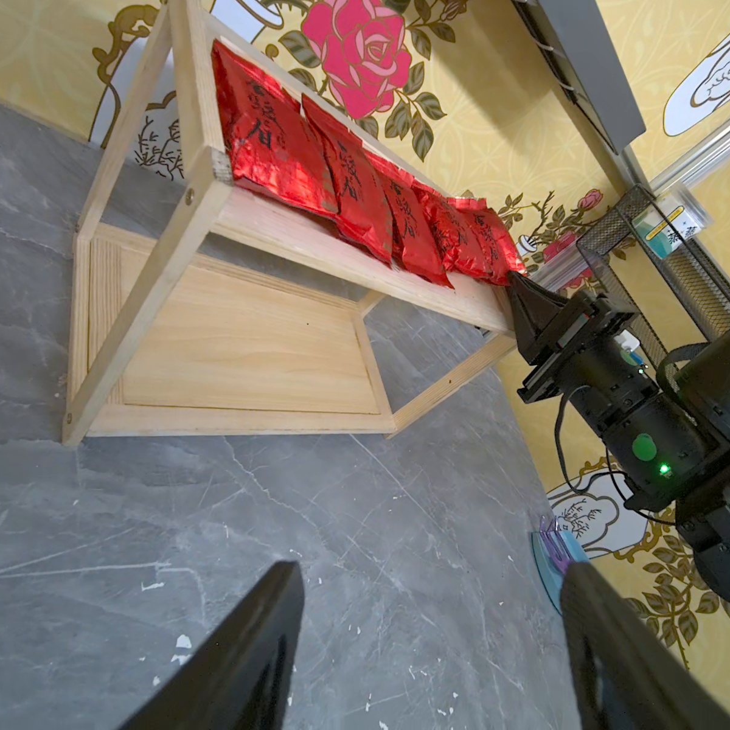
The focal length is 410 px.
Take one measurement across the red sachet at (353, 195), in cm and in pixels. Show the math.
Physical span ≈ 9.8 cm
Edges: (322, 108), (376, 257)
Span in pixels = √((376 - 322)² + (257 - 108)²) = 158 px
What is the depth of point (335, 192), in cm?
21.6
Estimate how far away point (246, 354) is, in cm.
38.9
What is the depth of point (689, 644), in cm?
61.4
